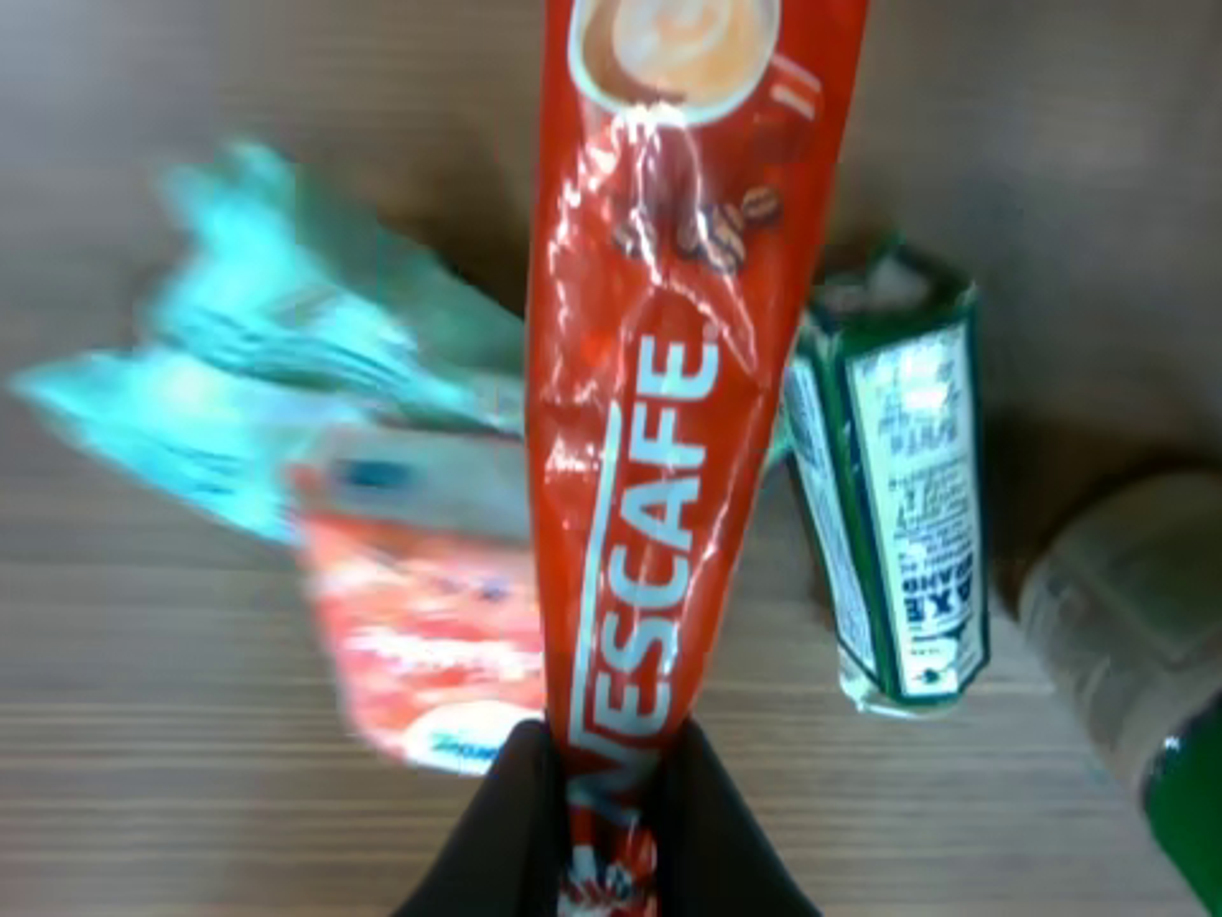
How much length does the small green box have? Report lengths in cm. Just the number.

10.5

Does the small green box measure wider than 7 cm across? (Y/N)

N

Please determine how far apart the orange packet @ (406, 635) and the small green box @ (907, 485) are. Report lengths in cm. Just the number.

9.8

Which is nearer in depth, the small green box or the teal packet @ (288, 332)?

teal packet

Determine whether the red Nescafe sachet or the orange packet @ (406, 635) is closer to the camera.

red Nescafe sachet

